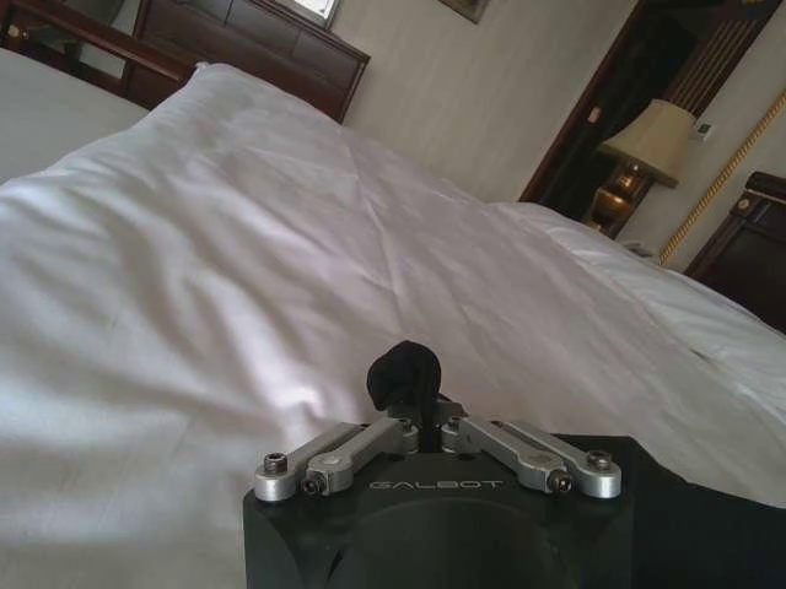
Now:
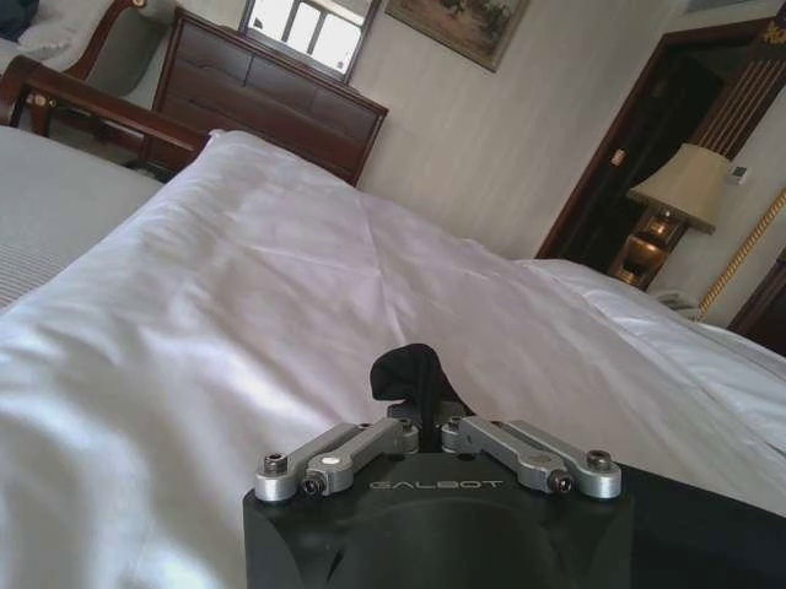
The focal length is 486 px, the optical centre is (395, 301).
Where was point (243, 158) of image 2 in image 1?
[231, 85]
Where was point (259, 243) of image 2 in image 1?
[252, 146]
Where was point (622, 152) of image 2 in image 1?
[598, 110]
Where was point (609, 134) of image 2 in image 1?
[587, 91]
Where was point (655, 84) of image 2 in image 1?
[633, 41]
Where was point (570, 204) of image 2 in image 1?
[546, 160]
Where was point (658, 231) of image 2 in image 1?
[626, 184]
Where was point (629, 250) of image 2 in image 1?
[597, 202]
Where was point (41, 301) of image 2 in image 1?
[87, 150]
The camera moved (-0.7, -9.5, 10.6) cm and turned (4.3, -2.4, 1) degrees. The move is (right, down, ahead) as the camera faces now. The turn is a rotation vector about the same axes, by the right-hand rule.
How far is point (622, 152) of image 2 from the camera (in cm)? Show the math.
In image 1: (598, 110)
Lens distortion: small
Corrected for the turn = (598, 110) rotated by (-4.3, 2.4, -1) degrees = (614, 144)
Parallax in x = 614 - 622 = -8 px, too small to triangulate
Depth ≈ 338.5 cm
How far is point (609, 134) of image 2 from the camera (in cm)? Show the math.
In image 1: (587, 91)
Lens distortion: small
Corrected for the turn = (587, 91) rotated by (-4.3, 2.4, -1) degrees = (602, 126)
Parallax in y = 126 - 134 = -8 px, too small to triangulate
Depth ≈ 338.9 cm
